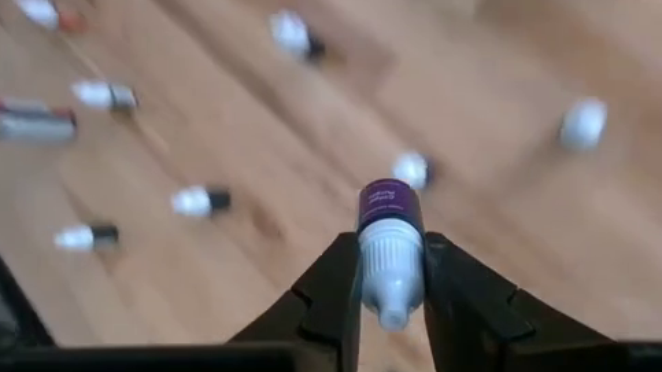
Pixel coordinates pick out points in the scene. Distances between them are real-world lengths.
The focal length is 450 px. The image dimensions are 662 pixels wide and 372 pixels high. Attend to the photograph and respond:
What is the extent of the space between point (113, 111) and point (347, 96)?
231 millimetres

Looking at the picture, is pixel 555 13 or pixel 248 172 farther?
pixel 248 172

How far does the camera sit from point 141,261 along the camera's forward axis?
389 millimetres

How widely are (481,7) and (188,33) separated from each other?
230 millimetres

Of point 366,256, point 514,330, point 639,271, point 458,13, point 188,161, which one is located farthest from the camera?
point 188,161

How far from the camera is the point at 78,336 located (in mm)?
429

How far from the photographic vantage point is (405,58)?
0.919 feet

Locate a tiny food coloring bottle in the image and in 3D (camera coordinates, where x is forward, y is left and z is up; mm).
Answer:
(389, 235), at (102, -14, -11)

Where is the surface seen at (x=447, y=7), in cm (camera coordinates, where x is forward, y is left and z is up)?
(26.7, -7.2, 11.0)

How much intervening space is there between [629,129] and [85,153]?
43.4cm

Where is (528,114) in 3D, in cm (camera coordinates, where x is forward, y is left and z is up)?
(24.9, -11.4, 4.1)

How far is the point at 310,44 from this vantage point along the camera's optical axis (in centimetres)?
29.4

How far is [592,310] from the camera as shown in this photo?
237 millimetres

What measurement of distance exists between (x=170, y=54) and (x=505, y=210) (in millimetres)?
289

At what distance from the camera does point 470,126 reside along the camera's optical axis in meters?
0.263

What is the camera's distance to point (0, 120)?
36.7 cm

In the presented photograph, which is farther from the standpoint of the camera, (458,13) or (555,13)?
(458,13)

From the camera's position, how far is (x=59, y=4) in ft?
1.429
